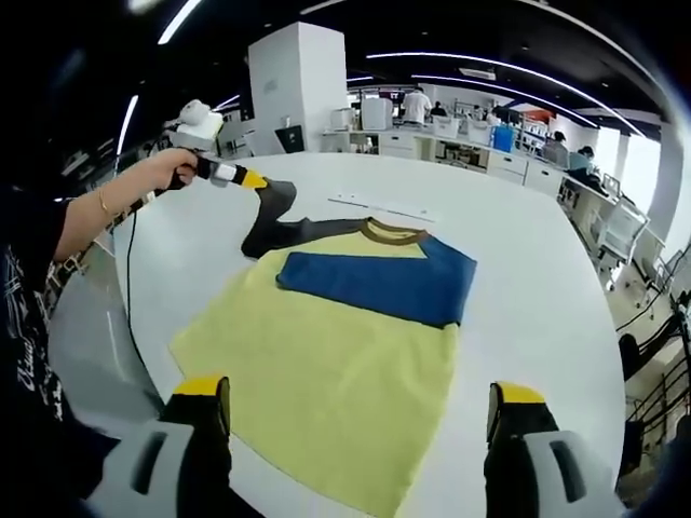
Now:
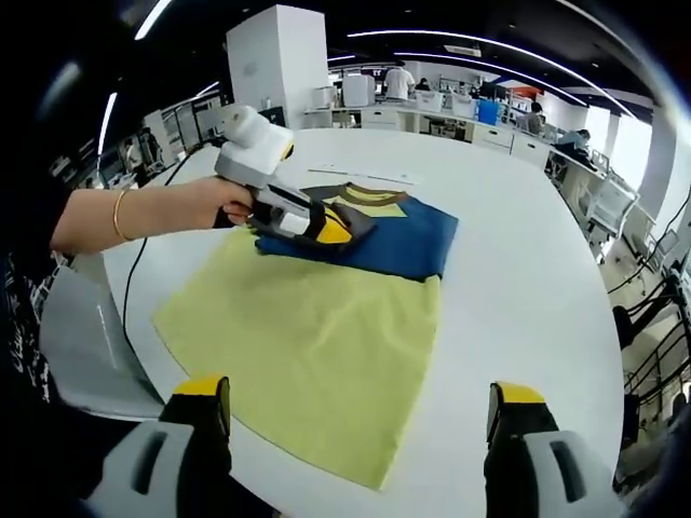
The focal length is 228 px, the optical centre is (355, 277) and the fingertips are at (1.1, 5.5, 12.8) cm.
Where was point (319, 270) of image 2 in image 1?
[338, 311]
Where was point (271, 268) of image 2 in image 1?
[291, 304]
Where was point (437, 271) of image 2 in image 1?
[456, 318]
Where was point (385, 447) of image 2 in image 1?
[398, 485]
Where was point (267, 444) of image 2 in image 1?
[283, 475]
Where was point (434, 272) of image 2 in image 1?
[453, 319]
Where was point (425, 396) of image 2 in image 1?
[439, 439]
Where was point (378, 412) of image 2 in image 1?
[393, 453]
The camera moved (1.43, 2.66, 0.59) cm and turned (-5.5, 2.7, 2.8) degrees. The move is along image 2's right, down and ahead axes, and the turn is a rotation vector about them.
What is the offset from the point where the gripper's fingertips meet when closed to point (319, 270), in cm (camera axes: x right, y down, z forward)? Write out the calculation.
In image 1: (338, 311)
Lens distortion: small
Corrected for the turn = (338, 311) rotated by (5.5, -2.7, -2.8) degrees = (329, 290)
Disparity in y = 290 − 270 = 20 px
Pixels from centre = 290 − 277 = 13 px
Depth = (focal length × move down − pixels from centre × move ahead) ÷ disparity = (228 × 2.66 − 13 × 0.59) ÷ 20 = (606.48 − 7.67) ÷ 20 = 598.81 ÷ 20 = 29.9 cm
Right of the camera ≈ -4.9 cm
Down from the camera ≈ -0.9 cm
Offset = (right, down, depth) − fingertips = (-4.9, -0.9, 29.9) − (1.1, 5.5, 12.8) = (-6.0, -6.4, 17.1) cm
Between the fingers? no
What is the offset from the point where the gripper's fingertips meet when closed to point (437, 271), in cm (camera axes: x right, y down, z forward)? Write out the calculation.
In image 1: (456, 318)
Lens distortion: too large to triangulate
Estimated depth ≈ 26.3 cm
Right of the camera ≈ 9.9 cm
Down from the camera ≈ -0.7 cm
Offset = (right, down, depth) − fingertips = (9.9, -0.7, 26.3) − (1.1, 5.5, 12.8) = (8.8, -6.2, 13.5) cm
Between the fingers? no
